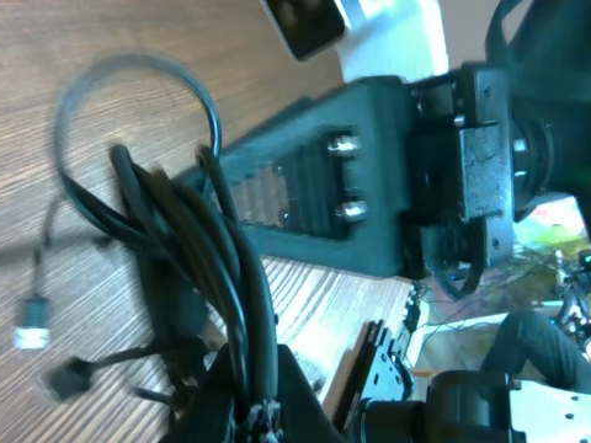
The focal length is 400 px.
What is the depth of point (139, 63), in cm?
38.2
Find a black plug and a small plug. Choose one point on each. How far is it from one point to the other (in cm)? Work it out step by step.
Black plug: at (68, 380), depth ≈ 25.3 cm
Small plug: at (32, 334), depth ≈ 24.7 cm
Offset across the image ≈ 3.7 cm
Depth offset = 25.3 - 24.7 = 0.6 cm
Distance = √(offset across the image² + depth offset²) = √(3.7² + 0.6²) = 3.7 cm
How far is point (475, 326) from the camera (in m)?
2.034
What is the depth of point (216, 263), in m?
0.087
